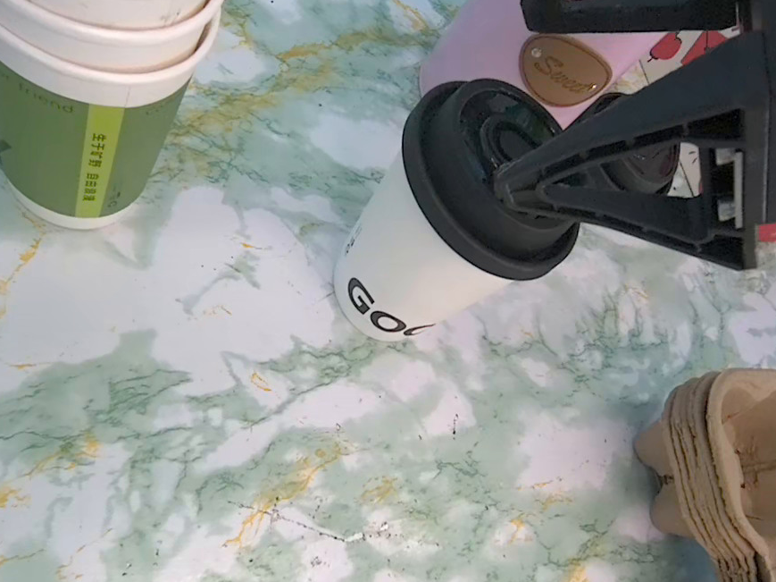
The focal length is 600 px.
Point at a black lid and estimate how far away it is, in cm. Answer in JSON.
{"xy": [479, 123], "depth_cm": 24.6}
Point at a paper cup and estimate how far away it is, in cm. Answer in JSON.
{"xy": [80, 123], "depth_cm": 21.2}
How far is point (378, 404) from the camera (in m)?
0.329
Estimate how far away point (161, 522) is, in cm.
26.3
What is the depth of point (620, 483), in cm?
39.1
